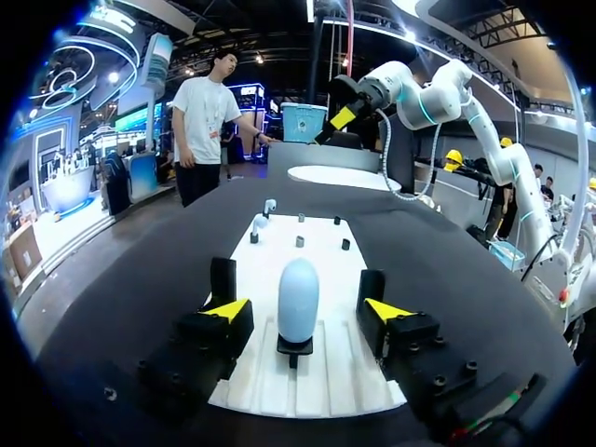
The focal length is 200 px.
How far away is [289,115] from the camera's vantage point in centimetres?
129.2

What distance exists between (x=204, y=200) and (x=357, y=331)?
43.1 cm

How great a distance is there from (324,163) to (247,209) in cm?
112.3

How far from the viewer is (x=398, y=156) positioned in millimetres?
1016

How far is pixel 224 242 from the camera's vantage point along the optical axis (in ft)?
0.825

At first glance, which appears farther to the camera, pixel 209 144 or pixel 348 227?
pixel 209 144

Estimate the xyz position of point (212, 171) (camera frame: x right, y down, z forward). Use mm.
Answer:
(-622, -372, 1154)

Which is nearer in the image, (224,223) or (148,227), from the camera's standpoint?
(224,223)

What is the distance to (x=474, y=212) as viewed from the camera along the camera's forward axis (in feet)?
4.754

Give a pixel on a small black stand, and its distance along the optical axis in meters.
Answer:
(295, 346), 0.095 meters

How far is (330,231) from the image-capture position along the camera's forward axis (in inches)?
11.64

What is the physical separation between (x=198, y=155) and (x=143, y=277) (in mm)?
1141

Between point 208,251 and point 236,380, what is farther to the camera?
point 208,251

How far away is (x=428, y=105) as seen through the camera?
327mm

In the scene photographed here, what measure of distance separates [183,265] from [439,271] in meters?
0.323

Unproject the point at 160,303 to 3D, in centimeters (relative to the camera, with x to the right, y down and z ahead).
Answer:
(-13.4, 6.9, 13.3)

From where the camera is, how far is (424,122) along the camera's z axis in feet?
1.239

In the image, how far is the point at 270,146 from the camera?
1351mm
